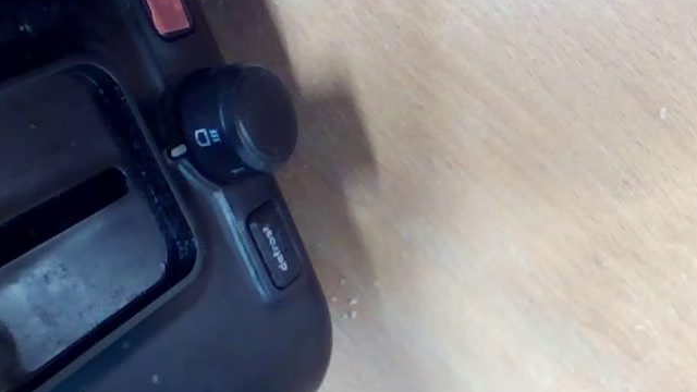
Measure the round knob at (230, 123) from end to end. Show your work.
True span ≈ 3.6 cm
Edge pixels: (184, 132), (294, 112)
Span in the image = sqrt((294 - 184)^2 + (132 - 112)^2) = 112 px
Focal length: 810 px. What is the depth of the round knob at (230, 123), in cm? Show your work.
Distance from the camera = focal length * true span / span in the image = 810 * 3.6 / 112 = 26.0 cm
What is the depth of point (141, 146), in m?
0.237
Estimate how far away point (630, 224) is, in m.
0.282
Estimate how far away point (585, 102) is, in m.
0.269
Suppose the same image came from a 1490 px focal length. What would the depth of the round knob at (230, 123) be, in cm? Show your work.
Distance from the camera = focal length * true span / span in the image = 1490 * 3.6 / 112 = 47.9 cm
